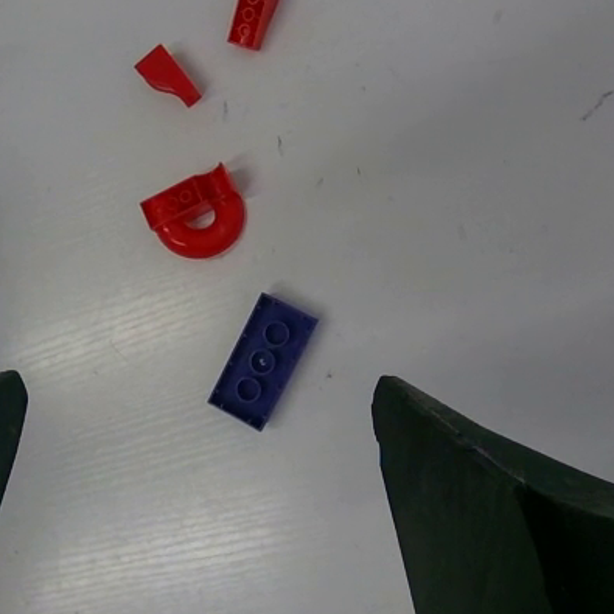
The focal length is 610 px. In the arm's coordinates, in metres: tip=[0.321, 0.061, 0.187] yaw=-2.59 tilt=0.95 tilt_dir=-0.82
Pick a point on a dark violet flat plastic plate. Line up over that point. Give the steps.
Dark violet flat plastic plate: at (263, 358)
Going straight down, the gripper lands at: (298, 366)
Gap right in the picture ≈ -0.018 m
Gap up in the picture ≈ 0.004 m
Picture right, in the arm's axes = (cos(yaw), sin(yaw)) = (cos(-2.59), sin(-2.59)) = (-0.852, -0.524)
Picture up, in the arm's axes = (-sin(yaw), cos(yaw)) = (0.524, -0.852)
Move = gap right × picture right + gap up × picture up = -0.018 × (-0.852, -0.524) + 0.004 × (0.524, -0.852) = (0.017, 0.006) m
New position = tip + move = (0.321, 0.061) + (0.017, 0.006) = (0.338, 0.067) m
Length of the move = √(0.017² + 0.006²) = 0.018 m
Lined up before moving (within 0.02 m)? 0.018 < 0.02, so yes
